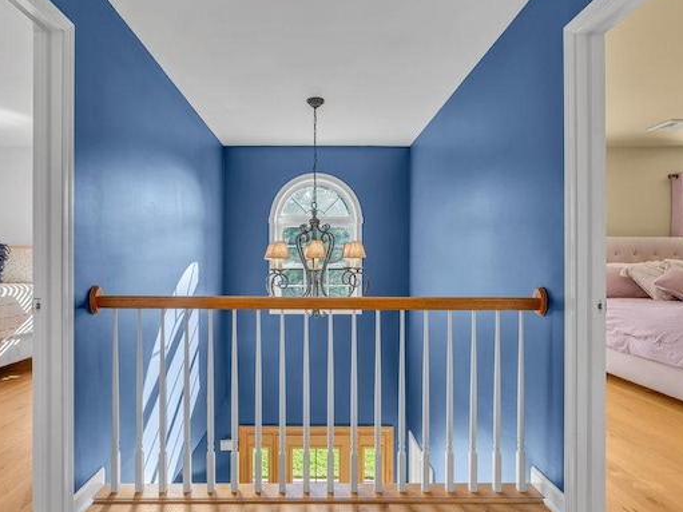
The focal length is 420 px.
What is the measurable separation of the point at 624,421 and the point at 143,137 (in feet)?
11.6

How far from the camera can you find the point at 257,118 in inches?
143

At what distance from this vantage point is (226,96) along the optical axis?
3.09m

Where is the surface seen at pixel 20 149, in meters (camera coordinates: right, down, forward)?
(-3.70, -1.24, 4.60)

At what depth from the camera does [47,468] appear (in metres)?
1.49

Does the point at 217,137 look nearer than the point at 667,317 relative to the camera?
No

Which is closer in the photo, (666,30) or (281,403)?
(281,403)

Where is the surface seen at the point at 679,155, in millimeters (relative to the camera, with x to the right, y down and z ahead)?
(3886, -1160, 5108)

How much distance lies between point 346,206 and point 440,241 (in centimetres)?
156

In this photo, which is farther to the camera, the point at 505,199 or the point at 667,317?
the point at 667,317

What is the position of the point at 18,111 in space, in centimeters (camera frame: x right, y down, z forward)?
(-288, -129, 354)

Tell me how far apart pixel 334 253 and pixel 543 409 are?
3349 mm

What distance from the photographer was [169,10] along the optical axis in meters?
1.95

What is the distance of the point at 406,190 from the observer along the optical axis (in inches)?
191

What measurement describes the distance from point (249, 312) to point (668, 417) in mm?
3550

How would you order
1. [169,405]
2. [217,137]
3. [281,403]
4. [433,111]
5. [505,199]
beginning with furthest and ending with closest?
[217,137], [433,111], [169,405], [505,199], [281,403]

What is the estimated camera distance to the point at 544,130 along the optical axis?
1.85 m

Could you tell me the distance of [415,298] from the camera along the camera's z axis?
184 cm

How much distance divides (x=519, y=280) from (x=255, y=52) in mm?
1911

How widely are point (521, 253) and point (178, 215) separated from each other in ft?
7.46

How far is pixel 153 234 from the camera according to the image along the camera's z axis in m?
2.48

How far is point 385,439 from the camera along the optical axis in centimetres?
474

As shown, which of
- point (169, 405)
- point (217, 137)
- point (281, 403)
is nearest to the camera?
point (281, 403)
